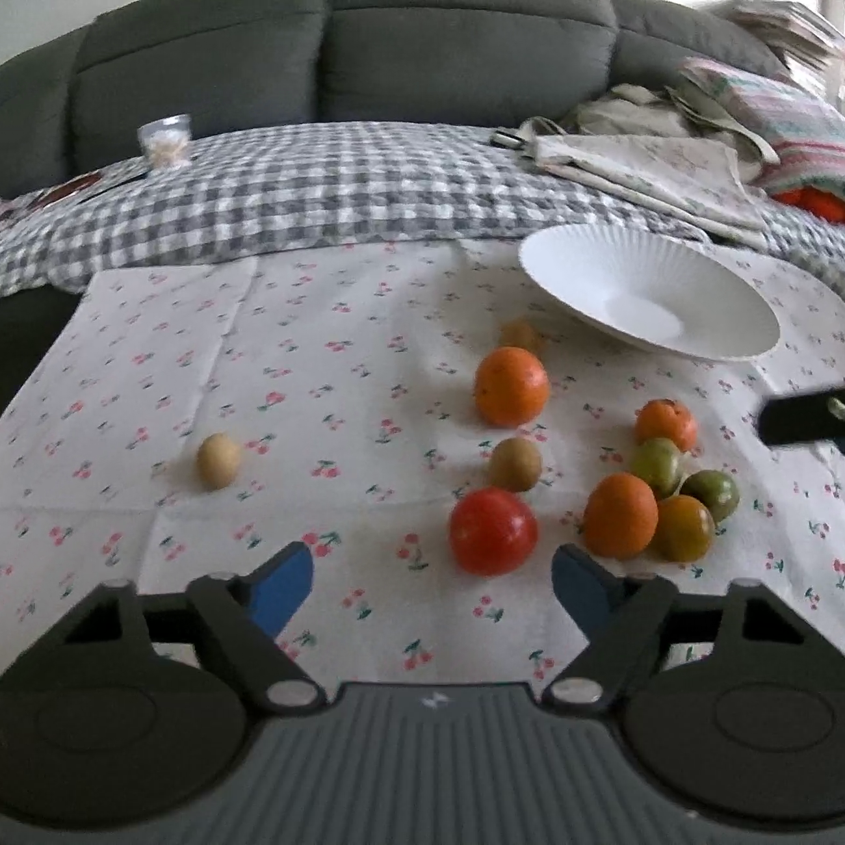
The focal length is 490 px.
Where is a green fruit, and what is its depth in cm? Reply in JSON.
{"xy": [716, 488], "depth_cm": 20.6}
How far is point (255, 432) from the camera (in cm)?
26.3
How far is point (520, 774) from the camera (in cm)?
4.5
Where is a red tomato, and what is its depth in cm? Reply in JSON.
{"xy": [492, 532], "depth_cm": 18.5}
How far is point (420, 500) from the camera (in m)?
0.23
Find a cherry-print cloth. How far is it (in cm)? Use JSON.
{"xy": [337, 362], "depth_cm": 31.1}
